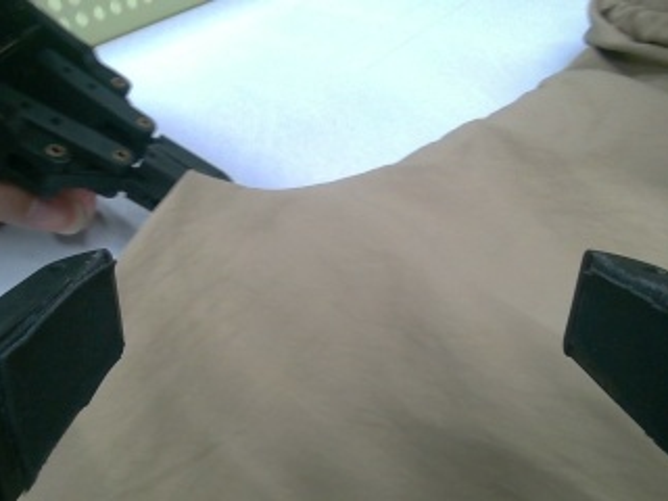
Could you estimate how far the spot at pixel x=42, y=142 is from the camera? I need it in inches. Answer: 5.8 inches.
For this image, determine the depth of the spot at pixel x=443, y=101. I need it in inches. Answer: 10.8 inches.
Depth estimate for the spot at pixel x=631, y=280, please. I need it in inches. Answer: 3.0 inches.
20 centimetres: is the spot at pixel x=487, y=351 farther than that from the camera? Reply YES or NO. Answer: NO.
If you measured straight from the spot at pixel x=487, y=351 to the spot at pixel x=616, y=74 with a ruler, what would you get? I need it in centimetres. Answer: 19.2 centimetres.
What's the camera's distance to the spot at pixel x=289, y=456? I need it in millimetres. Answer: 121 millimetres.
